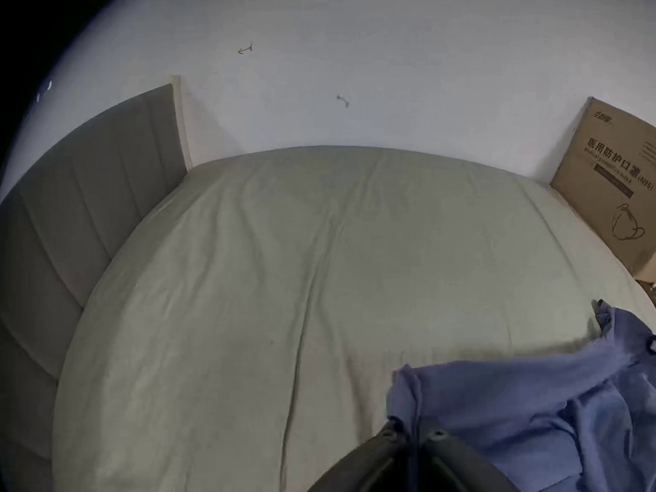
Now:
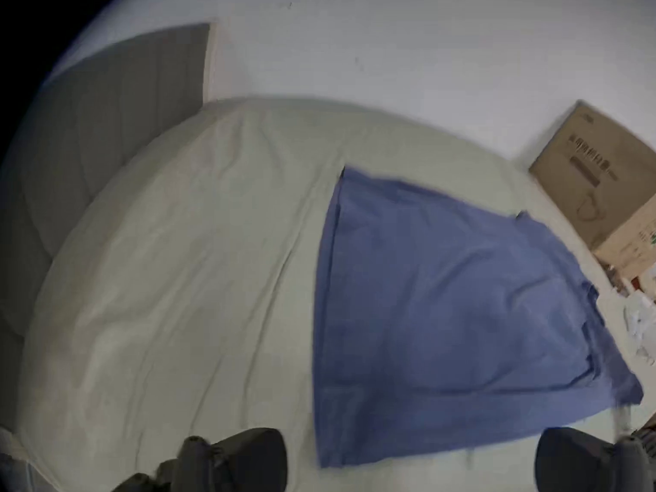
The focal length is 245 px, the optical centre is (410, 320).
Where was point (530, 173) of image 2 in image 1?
[553, 189]
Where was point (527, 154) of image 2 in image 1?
[546, 165]
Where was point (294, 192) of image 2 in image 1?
[278, 313]
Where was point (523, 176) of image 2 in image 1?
[547, 194]
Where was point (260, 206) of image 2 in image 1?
[241, 343]
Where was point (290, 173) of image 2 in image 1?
[272, 278]
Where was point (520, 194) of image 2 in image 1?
[550, 224]
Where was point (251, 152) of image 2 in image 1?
[227, 248]
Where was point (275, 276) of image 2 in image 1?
[273, 453]
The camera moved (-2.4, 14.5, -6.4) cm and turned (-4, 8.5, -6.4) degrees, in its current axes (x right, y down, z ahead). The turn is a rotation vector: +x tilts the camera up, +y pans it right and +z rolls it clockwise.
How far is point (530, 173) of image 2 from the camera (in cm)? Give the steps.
In image 1: (553, 189)
Lens distortion: too large to triangulate
Depth by eye ≈ 98.0 cm
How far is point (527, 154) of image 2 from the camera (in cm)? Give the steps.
In image 1: (546, 165)
Lens distortion: too large to triangulate
Depth by eye ≈ 94.0 cm
